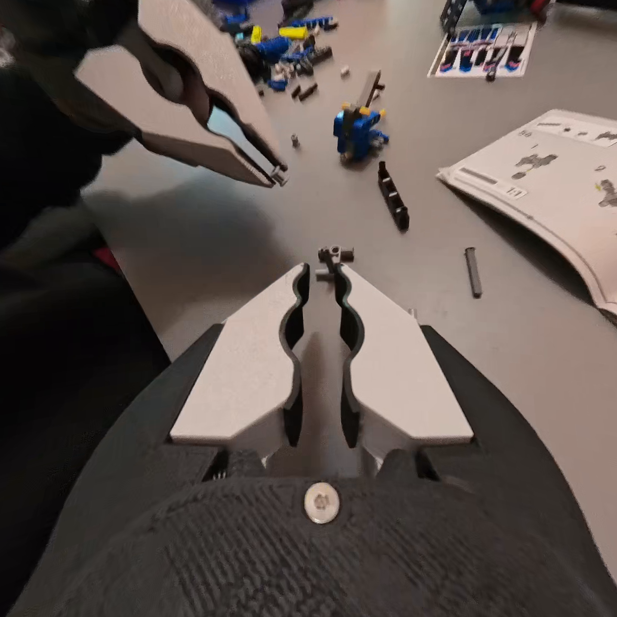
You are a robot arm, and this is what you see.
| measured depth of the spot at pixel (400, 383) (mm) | 75 |
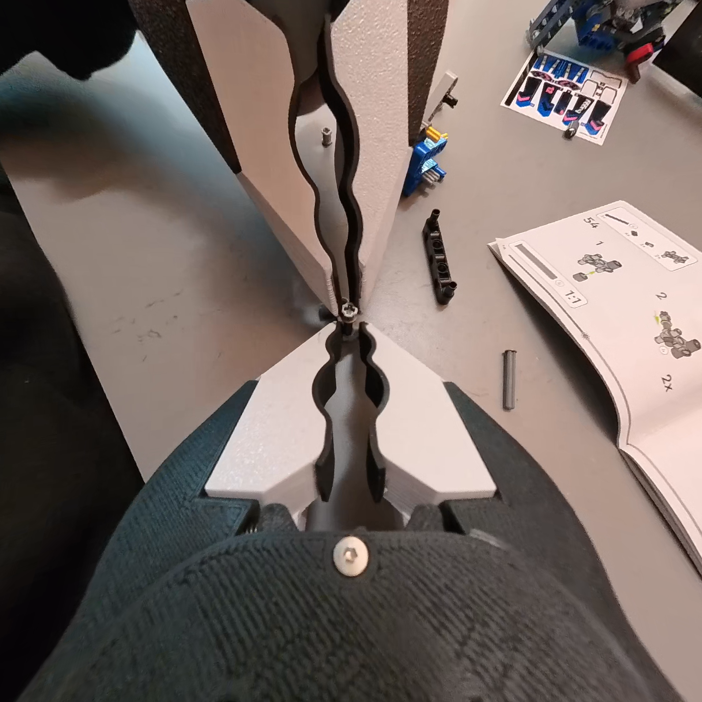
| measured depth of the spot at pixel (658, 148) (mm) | 214 |
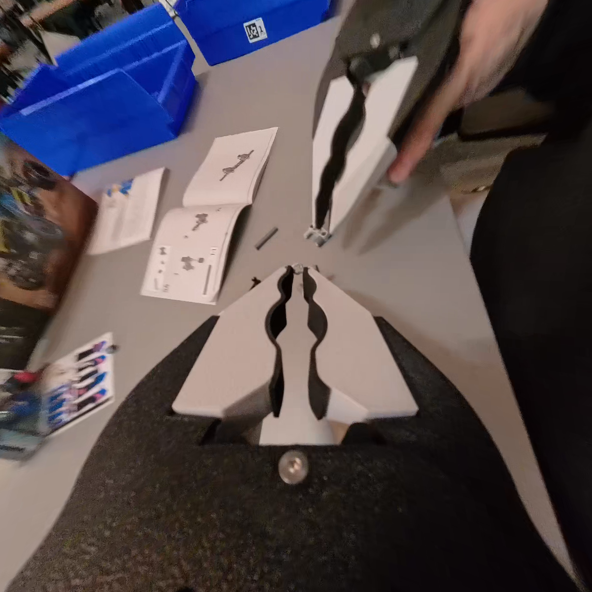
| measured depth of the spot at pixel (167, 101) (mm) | 376 |
